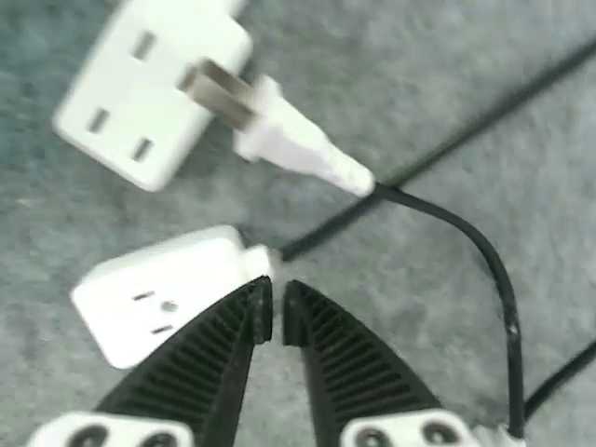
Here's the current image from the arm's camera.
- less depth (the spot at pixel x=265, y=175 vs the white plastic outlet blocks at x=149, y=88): white plastic outlet blocks at x=149, y=88
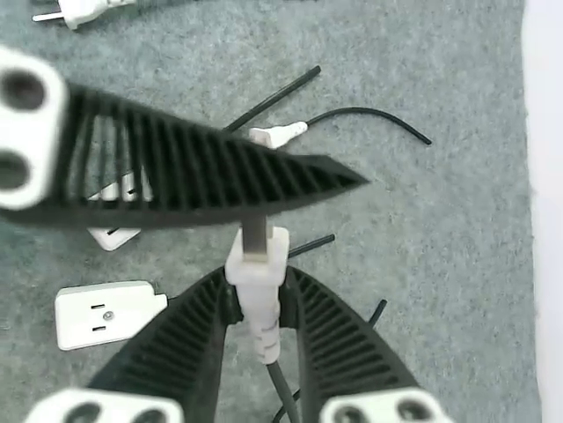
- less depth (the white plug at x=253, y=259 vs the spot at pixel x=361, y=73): white plug at x=253, y=259
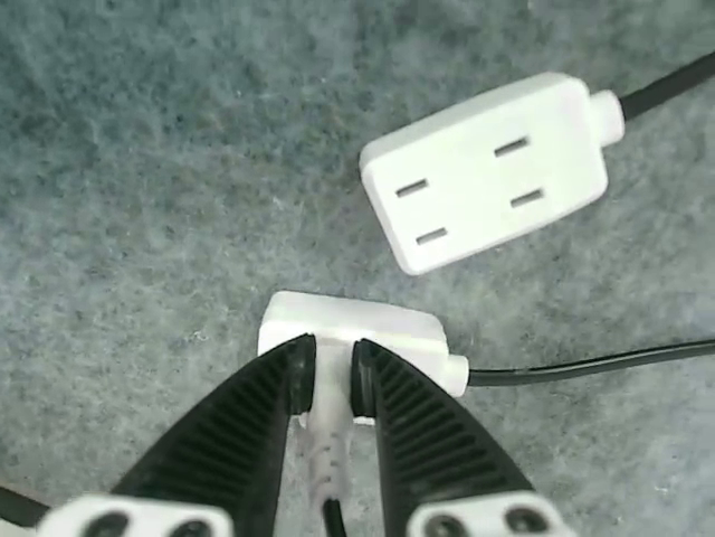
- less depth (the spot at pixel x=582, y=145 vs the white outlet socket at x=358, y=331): spot at pixel x=582, y=145
